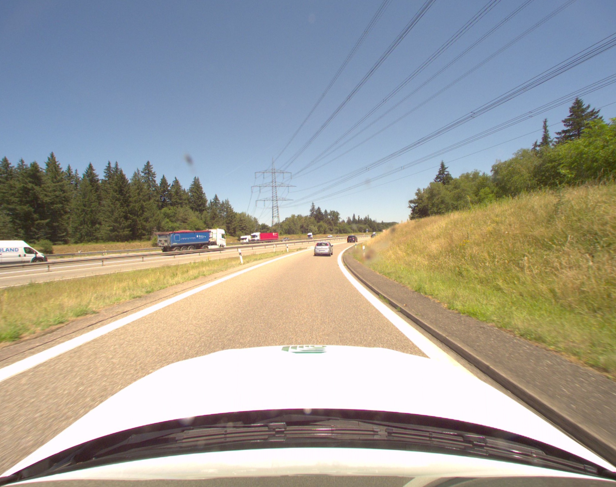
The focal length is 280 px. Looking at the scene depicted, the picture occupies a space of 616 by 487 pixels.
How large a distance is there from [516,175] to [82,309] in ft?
216

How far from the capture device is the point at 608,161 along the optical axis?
43.2 feet

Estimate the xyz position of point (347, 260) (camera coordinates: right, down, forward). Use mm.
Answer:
(2972, 1309, 21452)

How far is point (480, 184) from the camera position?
64385 mm

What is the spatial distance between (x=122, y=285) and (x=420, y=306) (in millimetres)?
9648

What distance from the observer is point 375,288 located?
896 centimetres

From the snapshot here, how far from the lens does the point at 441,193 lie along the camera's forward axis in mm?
71328

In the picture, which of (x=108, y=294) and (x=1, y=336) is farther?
(x=108, y=294)

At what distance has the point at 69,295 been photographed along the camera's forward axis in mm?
8102

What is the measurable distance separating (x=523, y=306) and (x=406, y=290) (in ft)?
9.46

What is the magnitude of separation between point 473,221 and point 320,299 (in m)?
12.2

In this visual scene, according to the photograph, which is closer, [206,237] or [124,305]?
[124,305]

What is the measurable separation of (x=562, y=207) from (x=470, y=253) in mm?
3013

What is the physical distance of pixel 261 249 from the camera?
46.3 metres

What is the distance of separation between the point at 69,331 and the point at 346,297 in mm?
6127

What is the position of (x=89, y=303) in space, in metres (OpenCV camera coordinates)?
(-5.60, 1.50, 6.90)

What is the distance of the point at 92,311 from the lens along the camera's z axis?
602cm

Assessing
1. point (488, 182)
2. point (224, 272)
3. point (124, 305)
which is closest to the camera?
point (124, 305)

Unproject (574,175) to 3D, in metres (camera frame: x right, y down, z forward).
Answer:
(13.04, -3.31, 13.91)

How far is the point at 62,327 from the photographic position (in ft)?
16.5

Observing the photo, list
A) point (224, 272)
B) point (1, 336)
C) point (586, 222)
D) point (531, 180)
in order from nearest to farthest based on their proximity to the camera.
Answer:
point (1, 336) < point (586, 222) < point (224, 272) < point (531, 180)

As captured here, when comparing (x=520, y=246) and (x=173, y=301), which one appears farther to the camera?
(x=520, y=246)

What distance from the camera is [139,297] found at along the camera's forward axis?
7721 millimetres
